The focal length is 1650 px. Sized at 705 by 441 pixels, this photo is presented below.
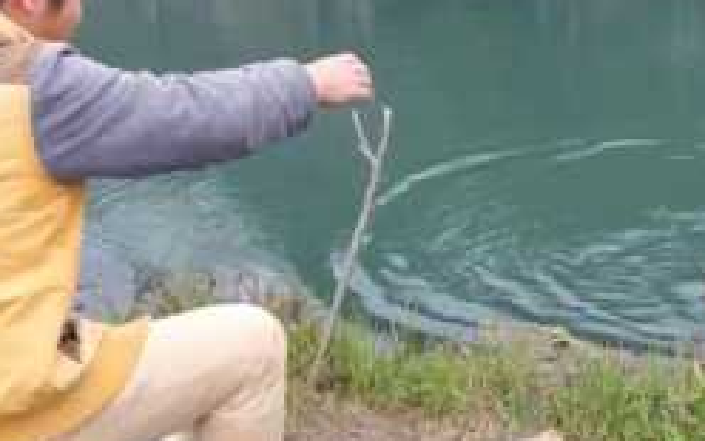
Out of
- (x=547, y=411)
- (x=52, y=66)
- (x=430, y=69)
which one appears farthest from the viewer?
(x=430, y=69)

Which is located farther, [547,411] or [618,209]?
[618,209]

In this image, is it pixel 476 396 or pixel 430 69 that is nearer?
pixel 476 396

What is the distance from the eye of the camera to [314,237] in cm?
677

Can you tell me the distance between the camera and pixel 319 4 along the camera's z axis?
1175 cm

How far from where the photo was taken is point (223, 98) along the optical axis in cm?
280

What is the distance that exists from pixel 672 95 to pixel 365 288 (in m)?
3.33

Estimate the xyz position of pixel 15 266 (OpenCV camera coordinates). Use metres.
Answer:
(-0.55, 0.07, 2.83)

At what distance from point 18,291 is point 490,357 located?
1974 mm

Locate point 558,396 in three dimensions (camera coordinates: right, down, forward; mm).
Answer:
(527, 452, 4210)

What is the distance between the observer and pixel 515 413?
4165mm

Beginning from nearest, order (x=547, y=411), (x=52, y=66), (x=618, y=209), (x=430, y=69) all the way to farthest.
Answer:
(x=52, y=66), (x=547, y=411), (x=618, y=209), (x=430, y=69)

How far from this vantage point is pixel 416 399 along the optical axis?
170 inches

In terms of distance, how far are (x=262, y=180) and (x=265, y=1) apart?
15.2ft

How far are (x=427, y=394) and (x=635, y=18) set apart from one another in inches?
278

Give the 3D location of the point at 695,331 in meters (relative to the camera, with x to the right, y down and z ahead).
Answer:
(1.16, 0.38, 5.55)

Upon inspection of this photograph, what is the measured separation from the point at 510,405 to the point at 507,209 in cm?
278

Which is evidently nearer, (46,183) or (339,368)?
(46,183)

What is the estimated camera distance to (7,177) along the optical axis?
2.77 metres

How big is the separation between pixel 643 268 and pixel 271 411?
3.25 metres

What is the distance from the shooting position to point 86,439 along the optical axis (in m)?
3.00

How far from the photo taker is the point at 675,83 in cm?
908

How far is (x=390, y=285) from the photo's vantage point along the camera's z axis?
6.12 meters
